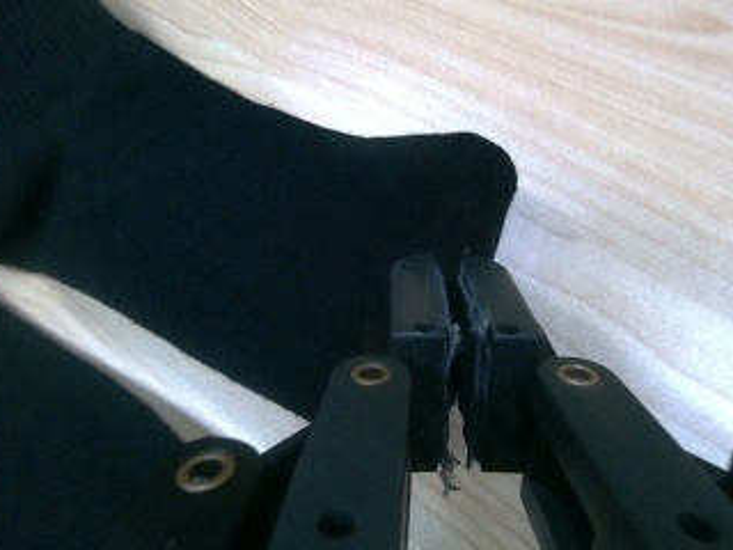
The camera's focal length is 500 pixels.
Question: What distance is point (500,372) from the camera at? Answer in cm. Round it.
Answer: Approximately 7 cm.

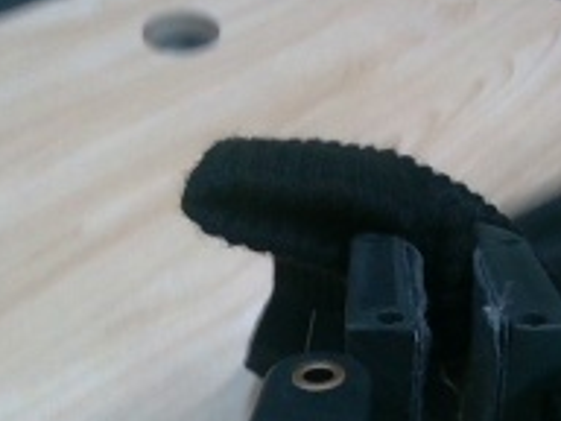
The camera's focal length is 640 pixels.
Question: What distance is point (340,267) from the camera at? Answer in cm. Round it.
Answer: Approximately 11 cm.

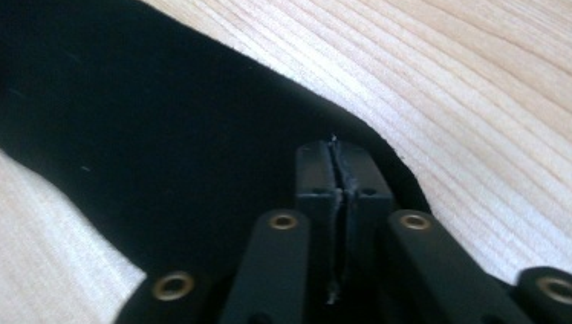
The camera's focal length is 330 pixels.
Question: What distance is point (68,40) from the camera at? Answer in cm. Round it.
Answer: Approximately 13 cm.

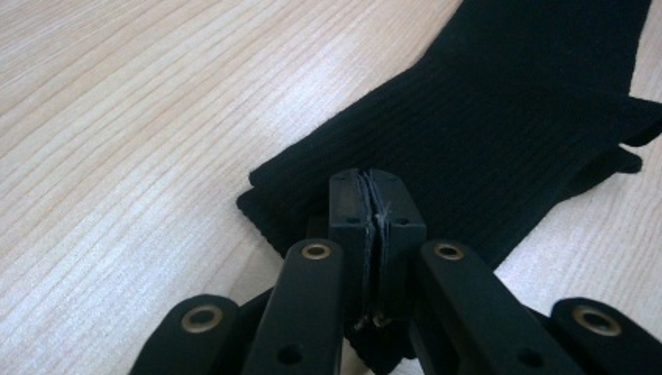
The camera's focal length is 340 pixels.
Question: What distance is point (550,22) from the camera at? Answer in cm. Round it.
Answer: Approximately 16 cm.

